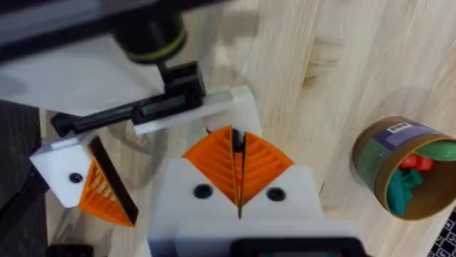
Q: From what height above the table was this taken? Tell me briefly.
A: It's 366 mm up.
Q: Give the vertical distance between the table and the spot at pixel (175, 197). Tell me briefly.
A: Its height is 274 mm.
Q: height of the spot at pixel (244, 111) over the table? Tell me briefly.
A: It's 189 mm up.
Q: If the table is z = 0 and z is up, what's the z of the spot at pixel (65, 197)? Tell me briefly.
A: Its height is 171 mm.
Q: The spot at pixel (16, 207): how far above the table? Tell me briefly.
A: Its height is 96 mm.
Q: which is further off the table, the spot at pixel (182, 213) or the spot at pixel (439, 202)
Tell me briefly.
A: The spot at pixel (182, 213) is higher.
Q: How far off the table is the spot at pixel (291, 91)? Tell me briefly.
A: It's 0 mm up.
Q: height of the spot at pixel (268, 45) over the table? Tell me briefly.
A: It's 0 mm up.
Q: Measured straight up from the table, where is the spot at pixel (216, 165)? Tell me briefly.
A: Its height is 249 mm.
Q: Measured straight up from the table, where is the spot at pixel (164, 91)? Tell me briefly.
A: Its height is 194 mm.
